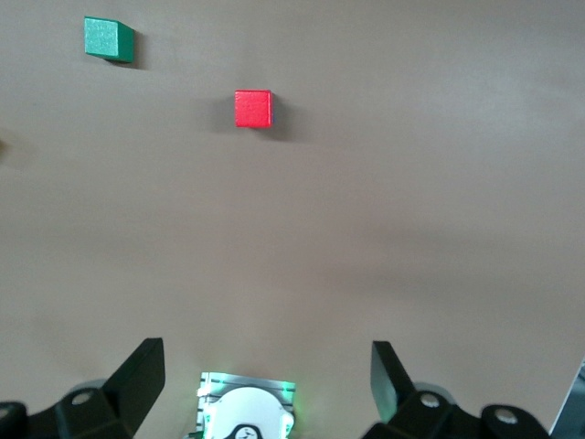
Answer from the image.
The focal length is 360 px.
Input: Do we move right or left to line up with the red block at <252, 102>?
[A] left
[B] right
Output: A
